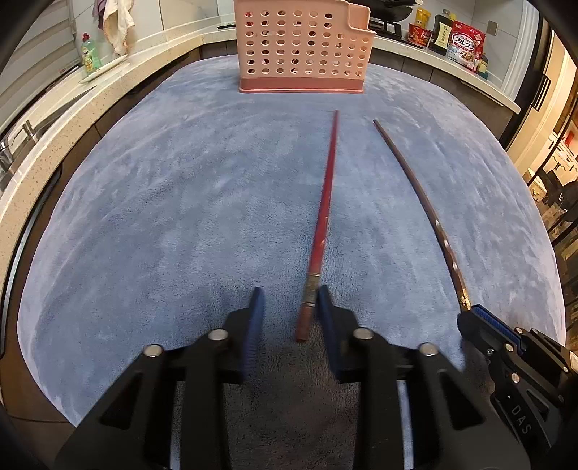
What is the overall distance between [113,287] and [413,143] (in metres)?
0.32

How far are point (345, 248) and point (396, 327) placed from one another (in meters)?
0.06

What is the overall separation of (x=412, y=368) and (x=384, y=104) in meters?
0.32

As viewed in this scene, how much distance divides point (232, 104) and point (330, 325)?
0.866 feet

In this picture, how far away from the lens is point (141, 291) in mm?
118

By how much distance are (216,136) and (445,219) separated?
0.23 metres

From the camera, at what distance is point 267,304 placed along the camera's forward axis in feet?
0.40

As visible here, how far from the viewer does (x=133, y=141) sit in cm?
20.1

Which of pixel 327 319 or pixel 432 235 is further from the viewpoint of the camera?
pixel 432 235

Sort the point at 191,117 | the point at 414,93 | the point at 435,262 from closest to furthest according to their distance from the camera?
the point at 435,262 → the point at 191,117 → the point at 414,93

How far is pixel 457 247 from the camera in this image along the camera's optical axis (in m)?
0.14

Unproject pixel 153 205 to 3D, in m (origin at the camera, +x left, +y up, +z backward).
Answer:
(0.109, 0.024, -0.153)

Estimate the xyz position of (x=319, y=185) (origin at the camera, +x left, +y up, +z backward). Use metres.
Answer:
(-0.023, 0.038, -0.167)

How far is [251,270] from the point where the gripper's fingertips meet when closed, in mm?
26

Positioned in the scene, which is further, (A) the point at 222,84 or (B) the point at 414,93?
(B) the point at 414,93

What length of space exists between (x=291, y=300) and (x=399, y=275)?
7.3 centimetres

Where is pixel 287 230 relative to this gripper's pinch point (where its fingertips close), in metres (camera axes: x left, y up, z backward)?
(0.002, 0.038, -0.015)

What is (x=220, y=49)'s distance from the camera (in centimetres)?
51.8

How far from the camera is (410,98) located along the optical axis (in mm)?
289

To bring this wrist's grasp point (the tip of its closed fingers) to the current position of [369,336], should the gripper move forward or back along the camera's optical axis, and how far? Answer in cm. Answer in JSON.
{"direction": "back", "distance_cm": 5.7}

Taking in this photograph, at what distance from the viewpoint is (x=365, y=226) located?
0.15 m

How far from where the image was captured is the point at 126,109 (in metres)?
0.30

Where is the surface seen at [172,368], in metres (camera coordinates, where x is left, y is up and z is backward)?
(0.042, -0.048, -0.062)

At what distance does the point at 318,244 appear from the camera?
14.1 cm

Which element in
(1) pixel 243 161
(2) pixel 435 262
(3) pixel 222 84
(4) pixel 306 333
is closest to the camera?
(4) pixel 306 333

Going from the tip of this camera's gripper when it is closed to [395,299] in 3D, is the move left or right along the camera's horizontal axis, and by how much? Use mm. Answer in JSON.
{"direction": "right", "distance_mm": 66}
